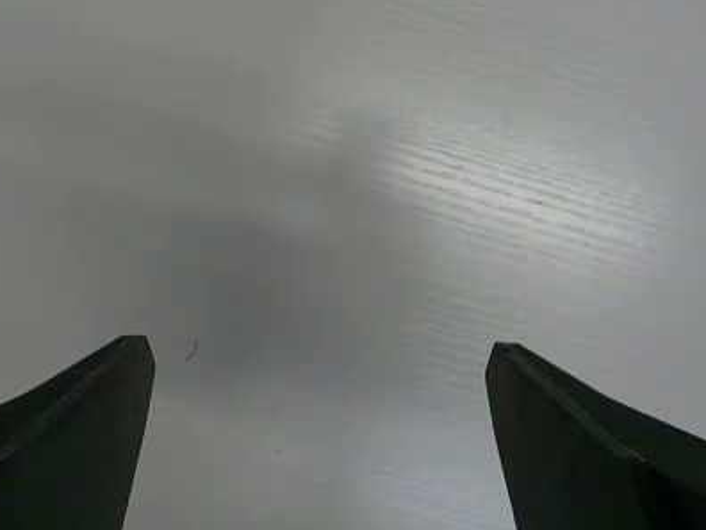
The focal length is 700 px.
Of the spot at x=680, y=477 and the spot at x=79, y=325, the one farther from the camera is the spot at x=79, y=325.
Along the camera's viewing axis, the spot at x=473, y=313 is 303 millimeters out.
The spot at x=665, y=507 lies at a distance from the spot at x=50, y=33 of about 293 millimeters.
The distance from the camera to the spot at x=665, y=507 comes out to 74 millimeters.
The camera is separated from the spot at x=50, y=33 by 287 millimeters.
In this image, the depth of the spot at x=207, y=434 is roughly 312 millimeters.
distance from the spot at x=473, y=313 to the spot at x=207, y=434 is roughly 129 millimeters
